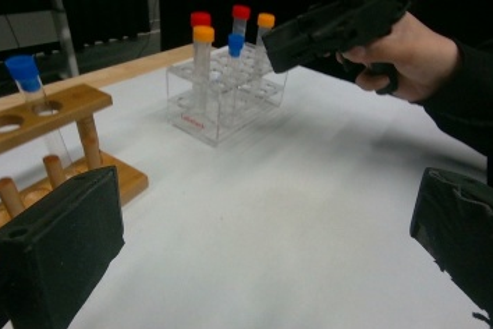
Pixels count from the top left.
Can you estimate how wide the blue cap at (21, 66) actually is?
0.6 inches
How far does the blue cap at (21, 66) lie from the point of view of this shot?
7.6 inches
